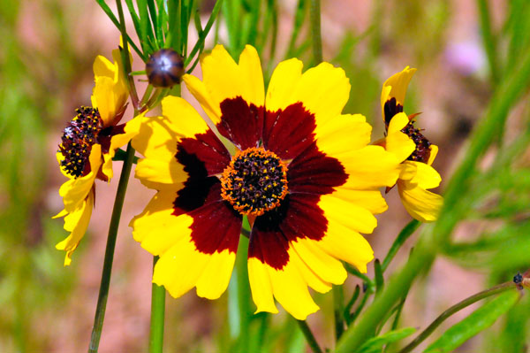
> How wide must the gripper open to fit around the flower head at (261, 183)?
Best guess: 3.4 cm.
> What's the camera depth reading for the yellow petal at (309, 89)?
Around 12.0 cm.
